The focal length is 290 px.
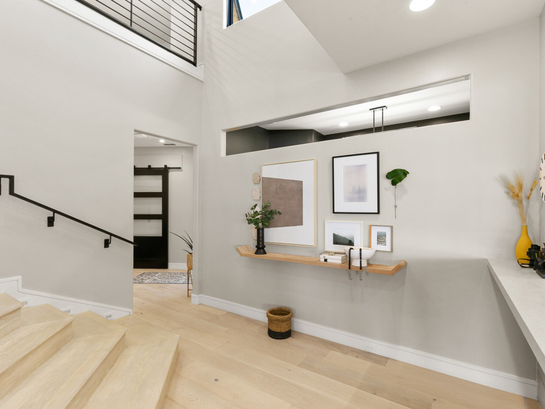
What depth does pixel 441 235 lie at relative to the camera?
2.38 m

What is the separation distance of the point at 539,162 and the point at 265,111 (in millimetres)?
2416

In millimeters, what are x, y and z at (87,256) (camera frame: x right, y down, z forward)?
(-1863, 519, 2883)

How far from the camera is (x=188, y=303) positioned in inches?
153

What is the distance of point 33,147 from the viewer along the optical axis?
2.48 meters

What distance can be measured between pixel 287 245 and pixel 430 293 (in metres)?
1.38

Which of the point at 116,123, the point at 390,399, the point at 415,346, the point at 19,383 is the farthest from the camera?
the point at 116,123

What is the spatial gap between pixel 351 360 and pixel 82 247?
2740 millimetres

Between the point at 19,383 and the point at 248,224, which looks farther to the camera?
the point at 248,224

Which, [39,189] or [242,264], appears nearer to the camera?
[39,189]

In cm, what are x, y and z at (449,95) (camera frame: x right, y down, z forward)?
(143, -88, 243)

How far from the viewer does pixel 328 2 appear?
1.82m

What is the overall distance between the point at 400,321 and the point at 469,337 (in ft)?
1.58

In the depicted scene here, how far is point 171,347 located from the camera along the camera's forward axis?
7.89 ft

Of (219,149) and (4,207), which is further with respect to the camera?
(219,149)

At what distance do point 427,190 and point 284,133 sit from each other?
1565 mm

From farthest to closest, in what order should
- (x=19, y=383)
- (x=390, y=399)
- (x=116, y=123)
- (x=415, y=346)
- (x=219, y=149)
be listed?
(x=219, y=149)
(x=116, y=123)
(x=415, y=346)
(x=390, y=399)
(x=19, y=383)

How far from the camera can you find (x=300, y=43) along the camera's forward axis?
3102 millimetres

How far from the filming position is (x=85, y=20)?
2813 millimetres

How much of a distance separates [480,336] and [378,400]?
91 cm

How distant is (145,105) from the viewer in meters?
3.35

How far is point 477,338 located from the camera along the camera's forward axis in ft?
7.36

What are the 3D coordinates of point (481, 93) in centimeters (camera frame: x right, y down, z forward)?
(156, -83, 225)
